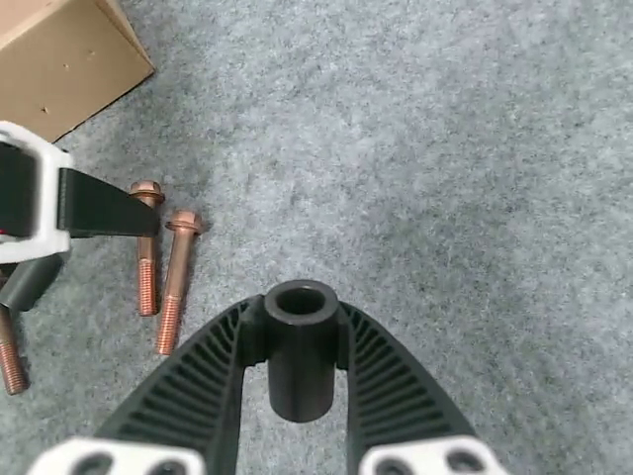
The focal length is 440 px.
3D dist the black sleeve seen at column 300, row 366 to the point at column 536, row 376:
13 centimeters
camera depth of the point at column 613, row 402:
18 centimeters
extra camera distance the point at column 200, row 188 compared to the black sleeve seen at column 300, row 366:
14 centimeters
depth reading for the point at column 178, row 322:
24 centimeters
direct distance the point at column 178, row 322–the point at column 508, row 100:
21 centimeters
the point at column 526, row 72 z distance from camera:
24 centimeters
